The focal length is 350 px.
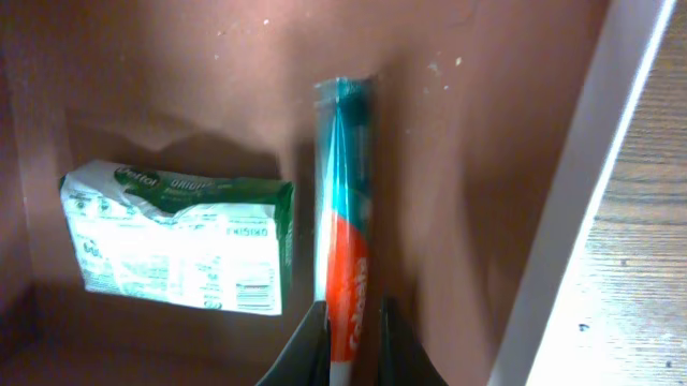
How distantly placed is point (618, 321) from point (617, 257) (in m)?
0.037

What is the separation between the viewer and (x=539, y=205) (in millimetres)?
161

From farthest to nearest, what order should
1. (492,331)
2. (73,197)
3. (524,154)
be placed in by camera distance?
(492,331), (524,154), (73,197)

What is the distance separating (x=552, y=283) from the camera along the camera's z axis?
0.172 m

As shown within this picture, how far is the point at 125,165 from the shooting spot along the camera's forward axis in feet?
0.482

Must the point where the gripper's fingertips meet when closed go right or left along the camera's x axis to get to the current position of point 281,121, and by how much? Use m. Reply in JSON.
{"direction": "left", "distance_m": 0.025}

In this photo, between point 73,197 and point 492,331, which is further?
point 492,331

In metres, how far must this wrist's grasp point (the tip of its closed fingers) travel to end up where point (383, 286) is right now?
0.083

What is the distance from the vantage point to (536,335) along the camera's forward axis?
0.594ft

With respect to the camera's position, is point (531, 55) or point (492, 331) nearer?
point (531, 55)

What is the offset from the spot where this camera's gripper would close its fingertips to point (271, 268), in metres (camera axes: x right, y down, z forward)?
(-0.027, -0.004, 0.044)

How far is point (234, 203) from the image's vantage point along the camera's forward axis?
0.435 ft

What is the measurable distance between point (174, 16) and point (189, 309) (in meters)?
0.138

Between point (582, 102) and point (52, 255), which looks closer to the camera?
point (582, 102)

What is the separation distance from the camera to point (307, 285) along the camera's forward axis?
17.4cm

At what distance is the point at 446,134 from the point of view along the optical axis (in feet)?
0.500

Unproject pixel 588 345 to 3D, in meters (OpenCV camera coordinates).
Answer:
(0.132, 0.082, 0.183)

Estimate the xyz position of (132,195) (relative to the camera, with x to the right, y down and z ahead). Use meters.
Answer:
(-0.080, 0.001, 0.133)

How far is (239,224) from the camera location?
0.434 ft

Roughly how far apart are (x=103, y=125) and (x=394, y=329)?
0.152 m

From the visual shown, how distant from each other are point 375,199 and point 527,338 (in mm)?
112

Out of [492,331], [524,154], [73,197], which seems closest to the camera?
[73,197]

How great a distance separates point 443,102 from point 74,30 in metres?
0.156

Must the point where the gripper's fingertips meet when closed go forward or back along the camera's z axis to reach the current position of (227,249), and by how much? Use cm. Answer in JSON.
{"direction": "forward", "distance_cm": 4.1}

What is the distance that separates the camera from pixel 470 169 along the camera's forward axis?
0.157 m

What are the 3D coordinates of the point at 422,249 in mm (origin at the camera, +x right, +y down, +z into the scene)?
(39, 28, 168)

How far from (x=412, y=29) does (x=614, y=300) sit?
0.548ft
